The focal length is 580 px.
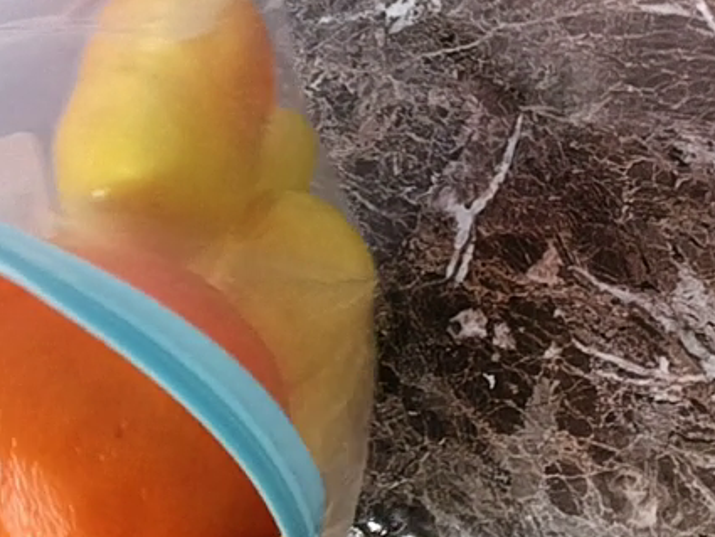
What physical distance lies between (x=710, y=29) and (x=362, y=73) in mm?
165

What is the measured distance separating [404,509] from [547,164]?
5.60 inches

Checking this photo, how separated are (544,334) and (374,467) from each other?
8.8cm

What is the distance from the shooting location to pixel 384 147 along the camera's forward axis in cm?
25.7

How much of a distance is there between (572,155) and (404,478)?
138mm

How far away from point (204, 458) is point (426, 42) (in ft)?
0.740

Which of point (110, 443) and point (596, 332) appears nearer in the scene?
point (110, 443)

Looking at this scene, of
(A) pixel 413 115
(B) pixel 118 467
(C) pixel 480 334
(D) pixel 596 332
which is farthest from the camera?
(A) pixel 413 115

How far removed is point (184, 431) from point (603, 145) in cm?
17.4

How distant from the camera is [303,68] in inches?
12.07

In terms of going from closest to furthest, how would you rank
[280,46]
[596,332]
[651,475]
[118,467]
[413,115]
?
[118,467]
[651,475]
[596,332]
[413,115]
[280,46]

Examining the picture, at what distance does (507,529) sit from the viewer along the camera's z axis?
185 mm

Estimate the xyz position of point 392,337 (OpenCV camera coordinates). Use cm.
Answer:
(1.4, 2.8, 23.4)

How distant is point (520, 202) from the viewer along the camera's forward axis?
209 mm

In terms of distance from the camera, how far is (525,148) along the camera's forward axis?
0.212m

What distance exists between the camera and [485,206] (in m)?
0.219

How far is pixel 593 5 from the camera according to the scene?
201mm

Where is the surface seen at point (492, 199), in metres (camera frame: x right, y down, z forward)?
(0.052, -0.026, 0.218)

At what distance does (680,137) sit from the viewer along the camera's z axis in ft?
0.568

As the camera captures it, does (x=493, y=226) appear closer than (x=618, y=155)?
No

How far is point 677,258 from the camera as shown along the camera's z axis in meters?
0.168

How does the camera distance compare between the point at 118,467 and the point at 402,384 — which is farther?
the point at 402,384

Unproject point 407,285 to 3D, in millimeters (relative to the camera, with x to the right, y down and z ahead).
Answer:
(21, 7, 235)
